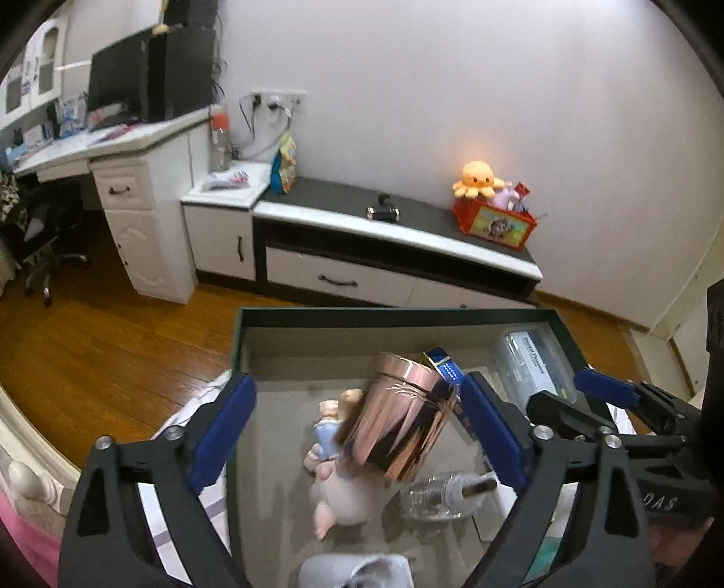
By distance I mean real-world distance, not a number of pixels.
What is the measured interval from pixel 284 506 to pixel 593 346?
6.807 ft

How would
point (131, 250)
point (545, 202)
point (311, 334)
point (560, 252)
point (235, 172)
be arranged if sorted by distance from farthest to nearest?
1. point (560, 252)
2. point (545, 202)
3. point (235, 172)
4. point (131, 250)
5. point (311, 334)

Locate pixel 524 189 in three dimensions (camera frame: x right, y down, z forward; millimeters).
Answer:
(787, -505, 1055)

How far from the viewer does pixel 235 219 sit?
910 millimetres

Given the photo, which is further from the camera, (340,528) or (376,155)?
(376,155)

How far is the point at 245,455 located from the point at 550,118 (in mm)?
1455

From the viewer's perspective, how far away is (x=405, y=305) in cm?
115.7

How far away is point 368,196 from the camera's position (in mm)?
1122

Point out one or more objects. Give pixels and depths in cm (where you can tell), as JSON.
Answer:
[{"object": "dark green open box", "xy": [389, 315], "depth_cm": 18.7}, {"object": "rose-gold tin", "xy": [398, 425], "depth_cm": 10.1}, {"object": "doll figurine", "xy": [337, 480], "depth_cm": 11.8}, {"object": "clear bottle", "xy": [446, 493]}]

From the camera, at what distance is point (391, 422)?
102mm

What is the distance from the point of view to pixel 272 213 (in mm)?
908

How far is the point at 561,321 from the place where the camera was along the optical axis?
216 millimetres

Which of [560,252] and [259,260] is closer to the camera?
[259,260]

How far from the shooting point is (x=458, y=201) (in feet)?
3.71

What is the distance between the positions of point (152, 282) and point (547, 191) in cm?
188.6

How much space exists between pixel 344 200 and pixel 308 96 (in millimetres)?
480

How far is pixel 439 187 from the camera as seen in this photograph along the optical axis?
1.15 meters

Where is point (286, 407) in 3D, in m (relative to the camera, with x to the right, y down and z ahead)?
(-0.048, 0.076, 0.178)
